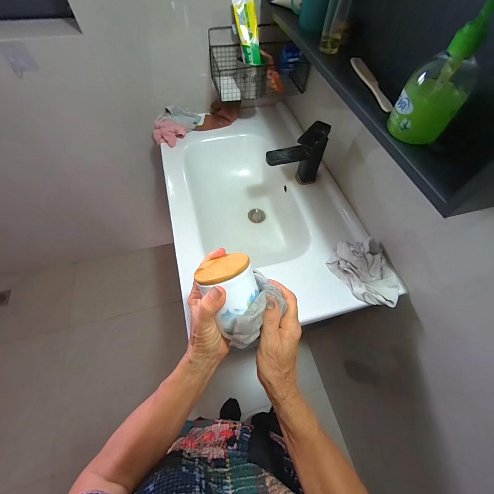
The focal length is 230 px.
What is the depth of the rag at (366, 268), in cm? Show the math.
Edge pixels: (338, 242), (397, 303)
True size ~ 19.1 cm
Size in the image = sqrt((397 - 338)**2 + (303 - 242)**2) = 85 px
Distance = focal length * true size / size in the image = 230 * 19.1 / 85 = 51.7 cm
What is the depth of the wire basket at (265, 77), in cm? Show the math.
Edge pixels: (209, 65), (310, 65)
True size ~ 30.6 cm
Size in the image = 310 - 209 = 101 px
Distance = focal length * true size / size in the image = 230 * 30.6 / 101 = 69.7 cm
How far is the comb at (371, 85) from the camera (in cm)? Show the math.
Edge pixels: (352, 57), (391, 111)
True size ~ 11.8 cm
Size in the image = sqrt((391 - 352)**2 + (111 - 57)**2) = 67 px
Distance = focal length * true size / size in the image = 230 * 11.8 / 67 = 40.5 cm
